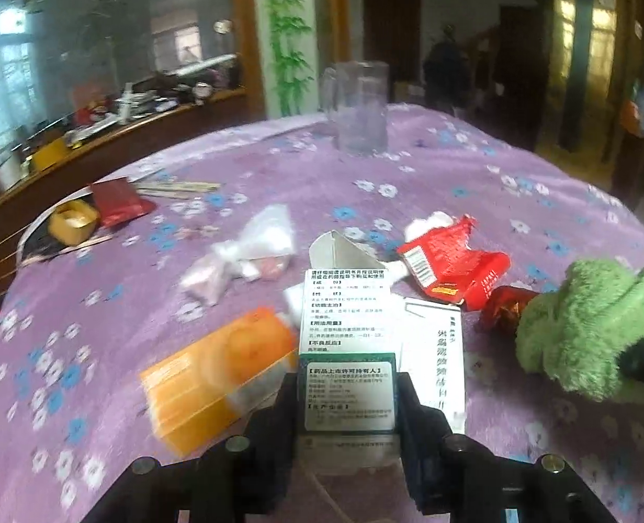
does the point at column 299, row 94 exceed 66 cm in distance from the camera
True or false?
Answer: true
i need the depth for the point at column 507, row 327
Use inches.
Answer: around 7.6 in
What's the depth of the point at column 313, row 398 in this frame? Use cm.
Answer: around 9.9 cm
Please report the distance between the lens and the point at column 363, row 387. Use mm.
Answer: around 99 mm
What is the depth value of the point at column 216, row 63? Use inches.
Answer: around 28.6 in
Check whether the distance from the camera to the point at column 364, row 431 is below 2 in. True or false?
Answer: false
